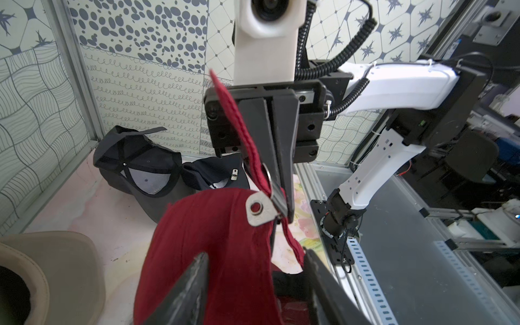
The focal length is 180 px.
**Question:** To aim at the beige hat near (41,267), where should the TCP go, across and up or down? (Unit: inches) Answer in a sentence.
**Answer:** Jog 13.8 inches to the left and 7.8 inches down.

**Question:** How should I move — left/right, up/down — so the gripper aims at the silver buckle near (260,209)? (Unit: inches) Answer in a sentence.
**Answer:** The offset is 0.1 inches to the right and 0.9 inches up.

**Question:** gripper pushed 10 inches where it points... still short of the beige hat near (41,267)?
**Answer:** No

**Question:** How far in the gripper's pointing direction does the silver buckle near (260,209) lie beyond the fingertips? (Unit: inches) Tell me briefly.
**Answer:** 0.4 inches from the fingertips.

